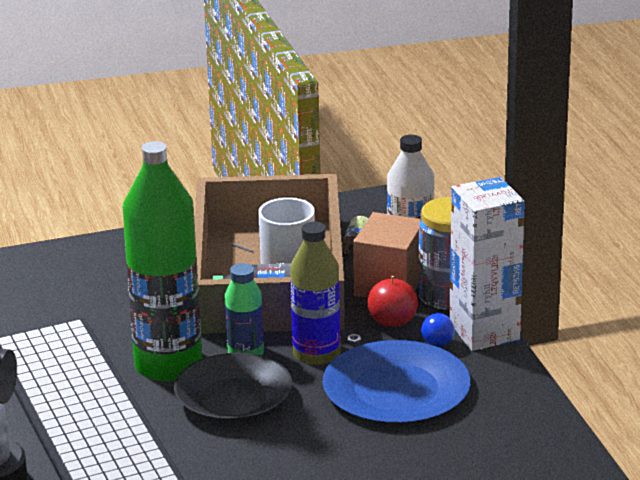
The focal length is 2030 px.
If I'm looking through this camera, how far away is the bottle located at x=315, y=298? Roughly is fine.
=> roughly 2.6 m
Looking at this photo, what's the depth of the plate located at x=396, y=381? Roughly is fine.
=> roughly 2.6 m
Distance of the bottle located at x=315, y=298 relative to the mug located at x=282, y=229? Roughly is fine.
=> roughly 0.2 m
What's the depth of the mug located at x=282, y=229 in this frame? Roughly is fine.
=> roughly 2.7 m
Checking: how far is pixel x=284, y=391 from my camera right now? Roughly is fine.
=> roughly 2.5 m
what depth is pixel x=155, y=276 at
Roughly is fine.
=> roughly 2.5 m
